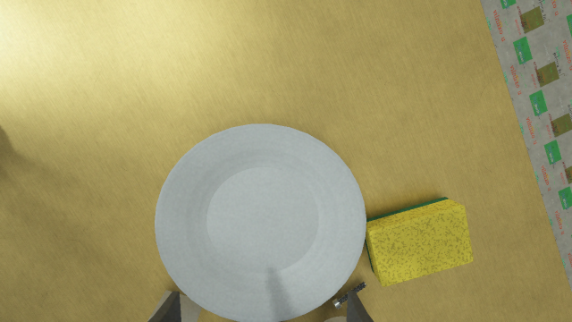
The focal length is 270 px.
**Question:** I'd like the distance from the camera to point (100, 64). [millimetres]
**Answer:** 245mm.

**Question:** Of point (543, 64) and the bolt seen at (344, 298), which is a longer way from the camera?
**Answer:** Farther: point (543, 64)

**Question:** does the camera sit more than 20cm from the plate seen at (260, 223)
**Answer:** Yes.

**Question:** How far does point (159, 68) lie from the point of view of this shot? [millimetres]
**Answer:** About 248mm.

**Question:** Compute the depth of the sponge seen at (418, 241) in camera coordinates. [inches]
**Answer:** It's roughly 10.1in from the lens.

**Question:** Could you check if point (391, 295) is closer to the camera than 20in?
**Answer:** Yes.

